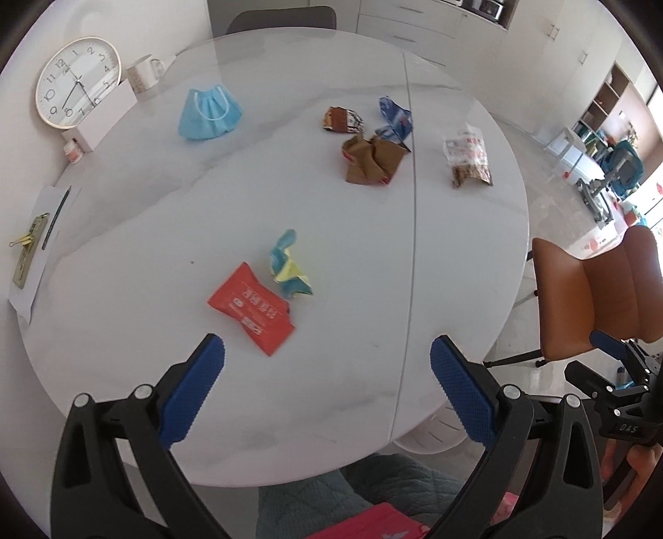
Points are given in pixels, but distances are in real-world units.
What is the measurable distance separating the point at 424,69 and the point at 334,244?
63.8 centimetres

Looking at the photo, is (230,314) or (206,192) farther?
(206,192)

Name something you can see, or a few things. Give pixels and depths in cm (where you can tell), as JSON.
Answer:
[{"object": "blue face mask", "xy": [209, 114], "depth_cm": 30.6}, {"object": "brown wrapper", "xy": [371, 160], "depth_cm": 30.0}, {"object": "red packet", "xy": [251, 309], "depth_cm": 22.7}, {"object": "clear snack bag", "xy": [468, 156]}, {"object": "white worktop", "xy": [340, 257], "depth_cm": 27.2}, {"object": "blue wrapper", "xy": [396, 118], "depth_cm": 32.4}]

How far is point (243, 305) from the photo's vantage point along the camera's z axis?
0.227m

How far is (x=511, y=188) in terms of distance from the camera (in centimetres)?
34.3

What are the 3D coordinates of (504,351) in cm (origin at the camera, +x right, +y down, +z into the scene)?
(86.9, 38.6, 99.3)

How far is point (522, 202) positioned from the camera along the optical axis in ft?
1.090

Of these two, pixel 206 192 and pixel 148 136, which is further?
pixel 148 136

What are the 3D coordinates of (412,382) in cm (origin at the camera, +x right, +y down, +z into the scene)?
(8.4, 10.9, 22.7)

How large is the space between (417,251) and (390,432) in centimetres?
19.7

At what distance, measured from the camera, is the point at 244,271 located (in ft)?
0.786

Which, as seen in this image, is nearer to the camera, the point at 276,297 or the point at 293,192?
the point at 276,297

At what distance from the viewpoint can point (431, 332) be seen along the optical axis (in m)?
0.247

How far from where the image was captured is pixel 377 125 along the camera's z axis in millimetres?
369

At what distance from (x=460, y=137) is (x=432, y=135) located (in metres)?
0.084

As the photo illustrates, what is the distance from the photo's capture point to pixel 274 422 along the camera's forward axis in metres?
0.206

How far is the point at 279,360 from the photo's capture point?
22.9cm

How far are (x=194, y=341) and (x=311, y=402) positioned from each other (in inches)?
5.17
